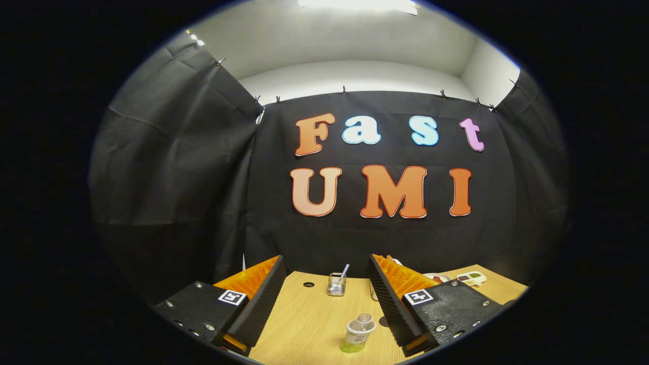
farther from camera (pixel (374,140) vs pixel (341,278)) = pixel (374,140)
farther of pixel (288,124) and pixel (317,205) = pixel (288,124)
pixel (399,93) camera distance (inches) = 38.1
estimated depth of pixel (366,70) (inches) = 49.6
estimated depth of pixel (249,124) (inches) = 40.1
